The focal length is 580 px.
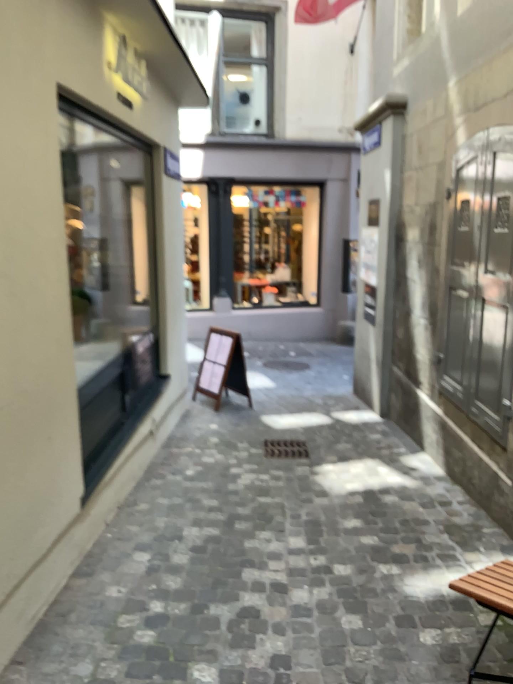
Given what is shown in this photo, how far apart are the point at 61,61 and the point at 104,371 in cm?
186

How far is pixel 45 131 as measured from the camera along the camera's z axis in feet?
7.54

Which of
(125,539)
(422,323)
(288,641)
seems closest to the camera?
(288,641)

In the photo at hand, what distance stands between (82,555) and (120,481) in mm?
809

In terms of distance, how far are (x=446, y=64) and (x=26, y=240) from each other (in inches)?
127

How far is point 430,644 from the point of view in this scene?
2.20m

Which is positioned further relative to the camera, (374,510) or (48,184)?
(374,510)

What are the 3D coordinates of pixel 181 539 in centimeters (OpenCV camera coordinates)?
(-40, 106, 306)

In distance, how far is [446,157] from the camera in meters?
3.95

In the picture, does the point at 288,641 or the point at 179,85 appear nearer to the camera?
the point at 288,641

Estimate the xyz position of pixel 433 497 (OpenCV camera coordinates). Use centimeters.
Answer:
(109, 98, 359)

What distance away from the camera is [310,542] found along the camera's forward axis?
3.07 metres

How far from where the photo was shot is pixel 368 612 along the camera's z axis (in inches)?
95.4

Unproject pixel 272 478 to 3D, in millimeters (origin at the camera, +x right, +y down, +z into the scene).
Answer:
(105, 971, 4043)

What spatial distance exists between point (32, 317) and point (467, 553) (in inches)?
90.5

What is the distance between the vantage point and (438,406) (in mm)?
4066

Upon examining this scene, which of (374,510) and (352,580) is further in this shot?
(374,510)

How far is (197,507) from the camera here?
3479 mm

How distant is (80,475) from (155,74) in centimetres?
294

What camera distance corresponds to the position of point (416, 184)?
15.3ft

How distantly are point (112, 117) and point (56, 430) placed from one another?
1817 mm

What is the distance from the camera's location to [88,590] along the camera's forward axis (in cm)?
254

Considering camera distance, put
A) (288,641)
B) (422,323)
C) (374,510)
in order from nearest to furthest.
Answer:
1. (288,641)
2. (374,510)
3. (422,323)
